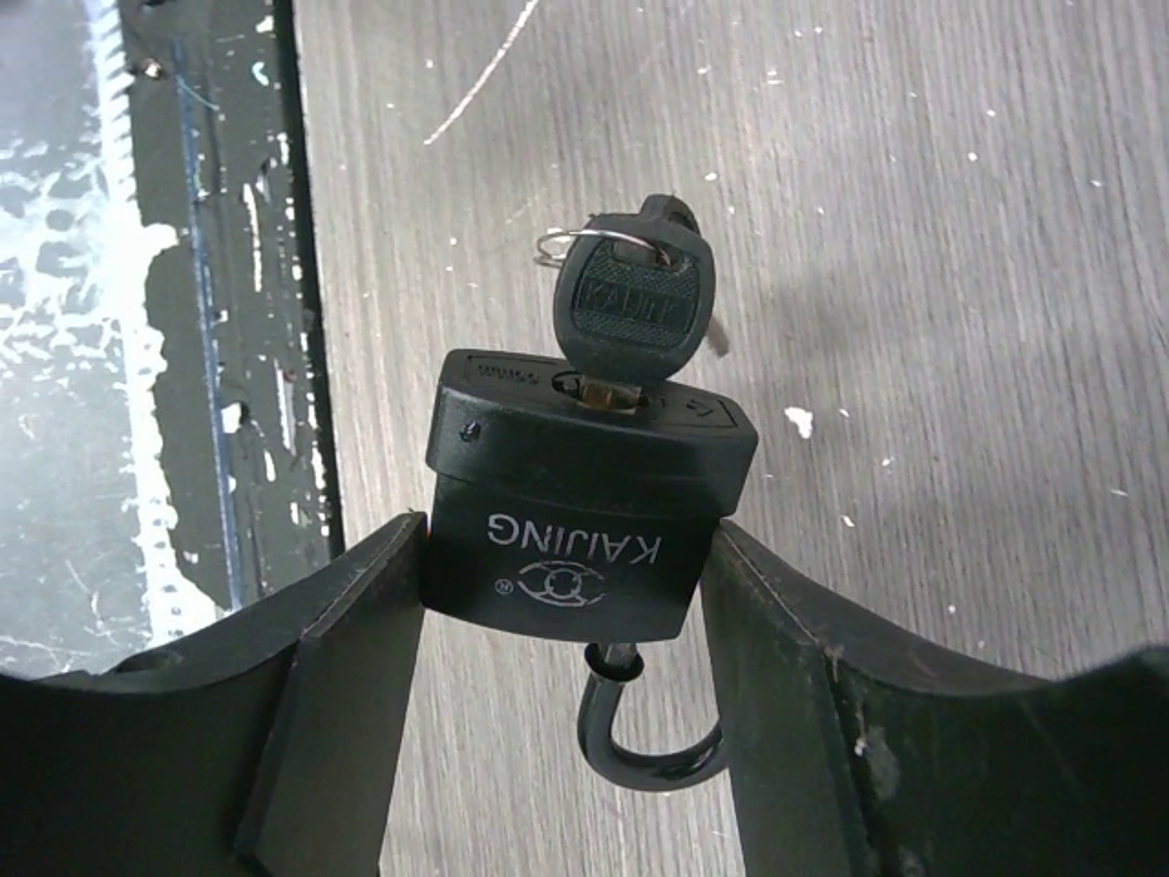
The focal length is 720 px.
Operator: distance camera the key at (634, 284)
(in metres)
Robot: Approx. 0.116 meters
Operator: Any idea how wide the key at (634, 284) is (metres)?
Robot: Approx. 0.028 meters
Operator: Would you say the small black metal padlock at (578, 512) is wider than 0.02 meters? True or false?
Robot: True
